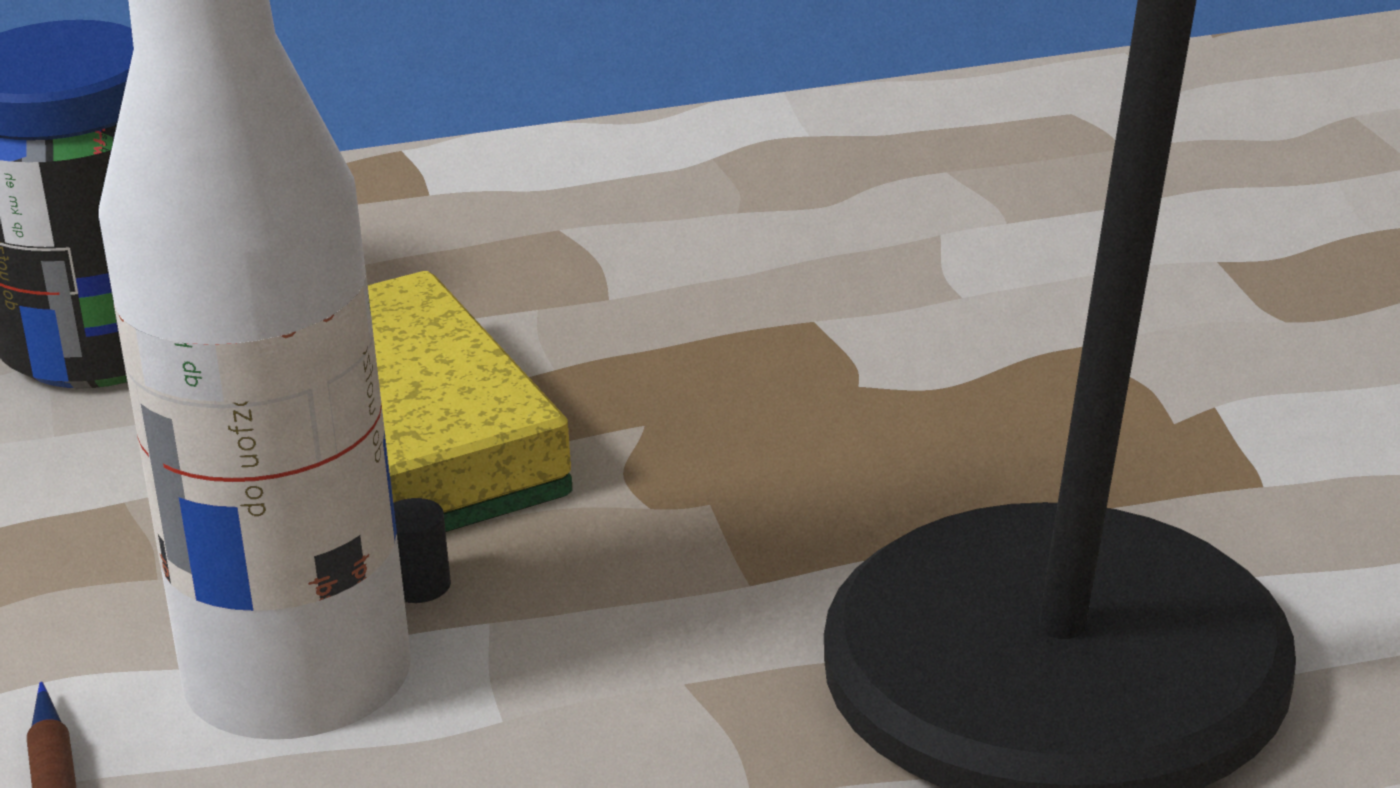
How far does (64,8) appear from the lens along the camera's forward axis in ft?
9.483

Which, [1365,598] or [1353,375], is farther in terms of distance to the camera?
[1353,375]

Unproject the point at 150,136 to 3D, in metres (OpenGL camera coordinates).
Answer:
(-0.124, 0.058, -0.564)

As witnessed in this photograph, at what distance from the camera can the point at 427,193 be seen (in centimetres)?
90.7

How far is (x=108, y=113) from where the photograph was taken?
75.1 cm

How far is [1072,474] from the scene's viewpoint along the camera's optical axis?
23.44 inches

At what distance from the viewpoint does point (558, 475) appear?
0.723 metres

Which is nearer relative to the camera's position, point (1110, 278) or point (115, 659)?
point (1110, 278)

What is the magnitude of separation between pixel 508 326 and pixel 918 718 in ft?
0.862

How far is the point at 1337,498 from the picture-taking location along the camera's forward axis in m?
0.713

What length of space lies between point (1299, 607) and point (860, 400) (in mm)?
160

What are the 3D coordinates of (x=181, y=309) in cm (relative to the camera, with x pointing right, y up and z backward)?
(-11.9, 1.9, -57.4)

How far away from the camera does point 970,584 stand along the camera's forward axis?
65.2 cm

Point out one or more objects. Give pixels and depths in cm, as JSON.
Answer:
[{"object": "cap", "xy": [422, 549], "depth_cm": 67.7}]

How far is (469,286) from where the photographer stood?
2.767ft

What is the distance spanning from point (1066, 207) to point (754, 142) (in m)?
0.125

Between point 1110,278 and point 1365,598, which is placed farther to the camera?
point 1365,598

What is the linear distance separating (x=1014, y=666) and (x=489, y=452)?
0.559 ft
